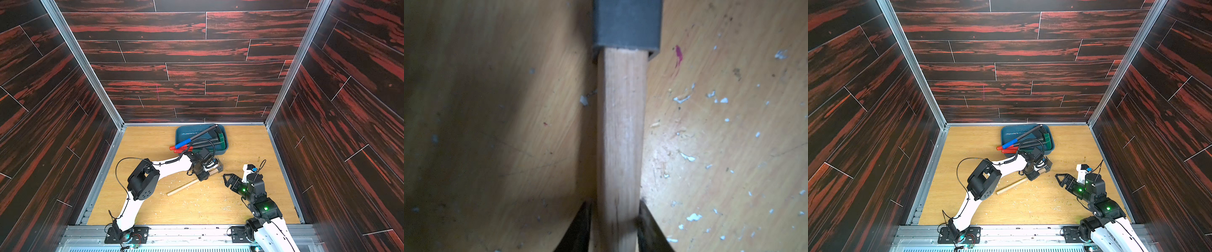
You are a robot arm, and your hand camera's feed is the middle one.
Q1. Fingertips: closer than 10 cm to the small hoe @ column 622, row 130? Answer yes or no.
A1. Yes

